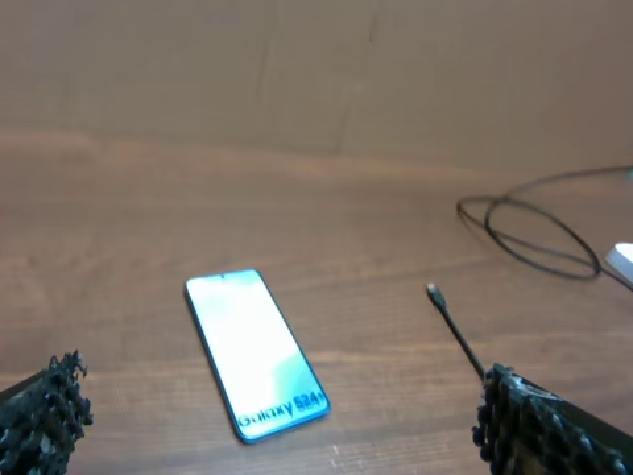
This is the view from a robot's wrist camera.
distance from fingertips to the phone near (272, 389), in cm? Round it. 24
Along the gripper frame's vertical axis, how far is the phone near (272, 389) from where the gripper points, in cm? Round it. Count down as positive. 17
